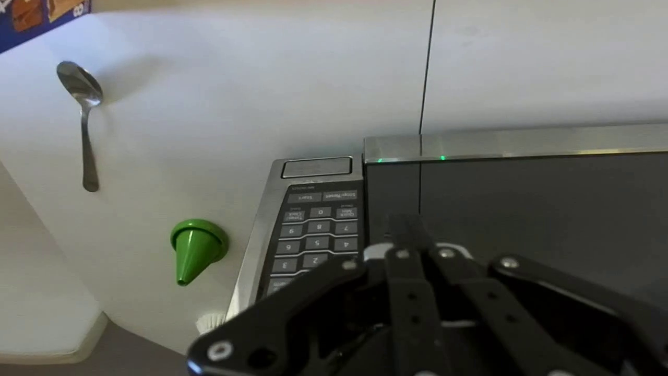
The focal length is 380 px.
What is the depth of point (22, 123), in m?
0.388
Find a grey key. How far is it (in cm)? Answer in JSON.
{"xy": [316, 242], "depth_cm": 28.0}
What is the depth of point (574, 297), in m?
0.103
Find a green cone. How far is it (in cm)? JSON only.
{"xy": [198, 236], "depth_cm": 45.2}
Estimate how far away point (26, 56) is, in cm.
34.6
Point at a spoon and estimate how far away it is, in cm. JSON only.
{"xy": [80, 82], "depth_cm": 34.0}
